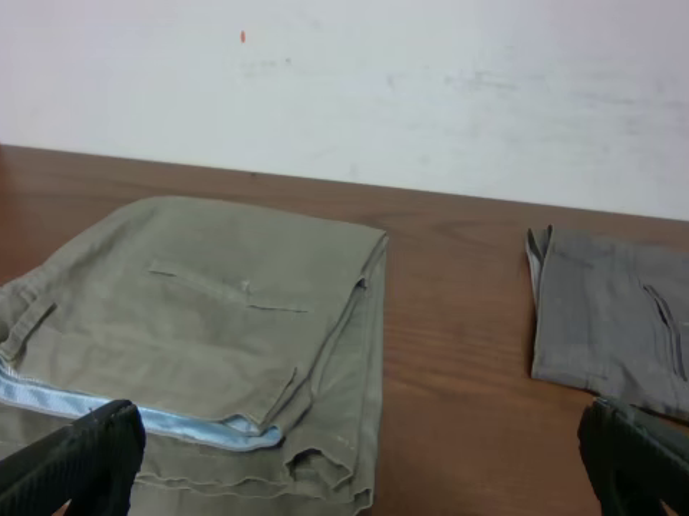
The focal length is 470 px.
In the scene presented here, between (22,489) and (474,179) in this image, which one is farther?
(474,179)

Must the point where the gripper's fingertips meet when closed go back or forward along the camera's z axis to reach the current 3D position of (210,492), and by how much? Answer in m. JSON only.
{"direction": "forward", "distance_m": 0.149}

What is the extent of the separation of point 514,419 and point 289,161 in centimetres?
41.8

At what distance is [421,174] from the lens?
1.925 feet

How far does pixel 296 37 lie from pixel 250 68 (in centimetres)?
6.5

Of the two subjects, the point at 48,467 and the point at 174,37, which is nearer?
the point at 48,467

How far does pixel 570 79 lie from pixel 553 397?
37.0 centimetres

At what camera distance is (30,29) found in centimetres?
55.5

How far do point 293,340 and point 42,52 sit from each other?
51.1 cm

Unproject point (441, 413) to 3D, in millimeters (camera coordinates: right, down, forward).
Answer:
(64, 102, 302)

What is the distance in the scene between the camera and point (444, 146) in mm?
565

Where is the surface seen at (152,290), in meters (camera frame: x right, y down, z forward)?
(-0.137, 0.023, 0.339)

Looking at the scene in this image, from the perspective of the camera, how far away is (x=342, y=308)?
0.349 m

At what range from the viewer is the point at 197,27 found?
1.735 feet

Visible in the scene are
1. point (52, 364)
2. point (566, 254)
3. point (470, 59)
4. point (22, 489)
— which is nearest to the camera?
point (22, 489)

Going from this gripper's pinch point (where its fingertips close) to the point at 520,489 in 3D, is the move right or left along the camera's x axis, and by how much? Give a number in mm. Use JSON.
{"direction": "right", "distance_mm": 97}

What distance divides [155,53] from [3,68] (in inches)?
7.90

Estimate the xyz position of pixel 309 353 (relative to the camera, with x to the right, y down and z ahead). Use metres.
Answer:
(-0.023, 0.062, 0.306)

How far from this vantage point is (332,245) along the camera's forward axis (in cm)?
41.5

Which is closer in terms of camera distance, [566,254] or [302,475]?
[302,475]

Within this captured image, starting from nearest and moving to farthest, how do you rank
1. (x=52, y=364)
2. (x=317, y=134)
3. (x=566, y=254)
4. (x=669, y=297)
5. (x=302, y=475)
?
(x=302, y=475)
(x=52, y=364)
(x=669, y=297)
(x=566, y=254)
(x=317, y=134)

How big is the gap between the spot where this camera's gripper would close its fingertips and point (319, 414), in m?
0.196

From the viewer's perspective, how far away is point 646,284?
413 mm

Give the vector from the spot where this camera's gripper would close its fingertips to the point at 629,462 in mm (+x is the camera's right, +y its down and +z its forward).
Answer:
(46, 1, -18)

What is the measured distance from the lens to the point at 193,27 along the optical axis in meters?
0.529

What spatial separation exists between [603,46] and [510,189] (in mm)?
185

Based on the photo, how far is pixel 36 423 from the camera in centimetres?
27.2
